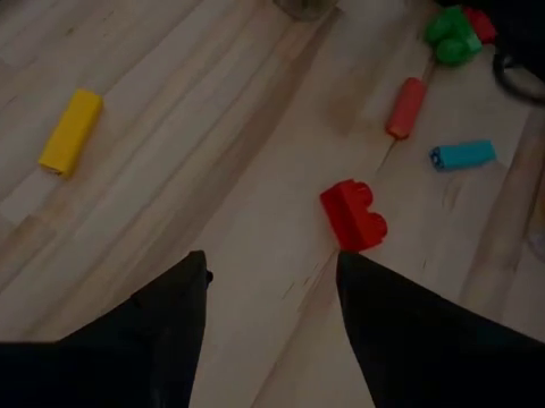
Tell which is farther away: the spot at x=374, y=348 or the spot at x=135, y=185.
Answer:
the spot at x=135, y=185
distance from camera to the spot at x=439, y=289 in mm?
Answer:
374 mm
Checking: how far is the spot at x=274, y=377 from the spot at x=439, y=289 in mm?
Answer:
189 mm
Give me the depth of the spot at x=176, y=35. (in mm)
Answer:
363 mm
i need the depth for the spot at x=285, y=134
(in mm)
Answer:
370 mm
